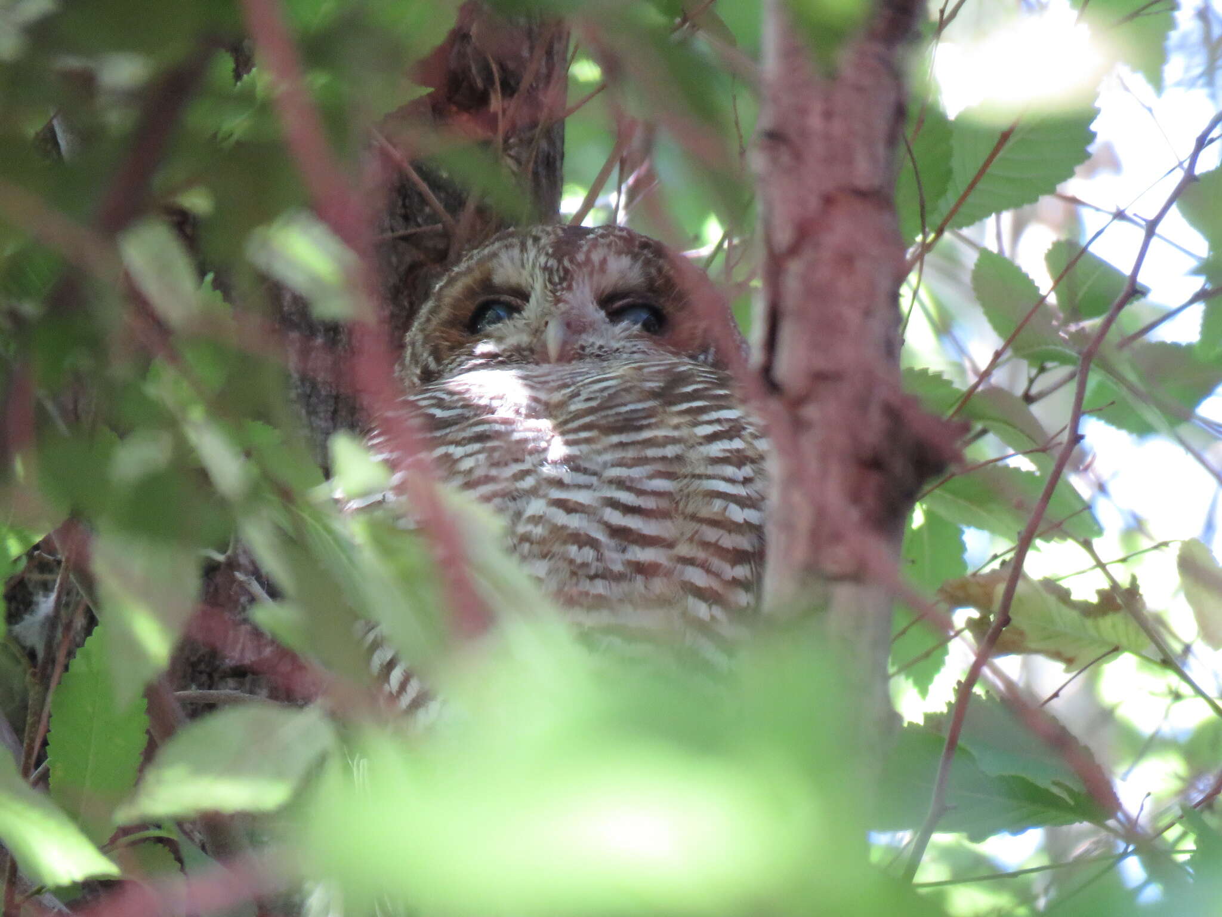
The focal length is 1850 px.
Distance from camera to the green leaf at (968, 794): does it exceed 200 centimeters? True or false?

False

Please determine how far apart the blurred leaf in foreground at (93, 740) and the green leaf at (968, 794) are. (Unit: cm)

33.3 centimeters

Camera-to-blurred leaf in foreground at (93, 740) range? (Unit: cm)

69.2 centimeters

